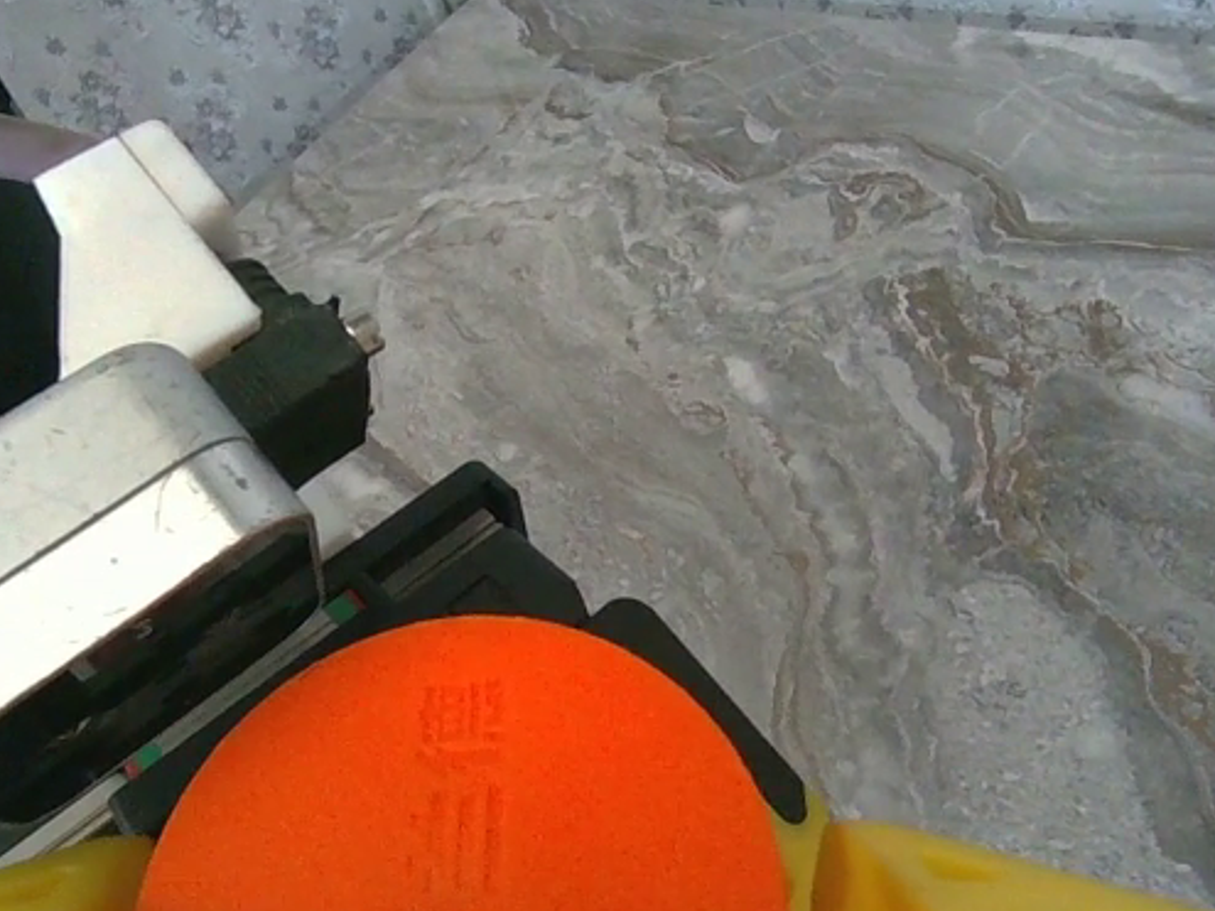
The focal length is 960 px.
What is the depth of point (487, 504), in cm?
15.7
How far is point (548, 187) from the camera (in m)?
0.57
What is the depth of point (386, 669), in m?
0.08
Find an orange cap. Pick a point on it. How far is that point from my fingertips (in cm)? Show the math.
Where the fingertips would meet: pixel (490, 874), depth ≈ 9.3 cm
Orange cap: pixel (472, 868), depth ≈ 7.1 cm
Forward = object depth - fingertip depth = 7.1 - 9.3 = -2.2 cm
Right of the fingertips ≈ -0.2 cm
Down from the fingertips ≈ -0.9 cm
Straight-line distance = sqrt(forward^2 + right^2 + down^2) = sqrt((-2.2)^2 + (-0.2)^2 + (-0.9)^2) = 2.4 cm
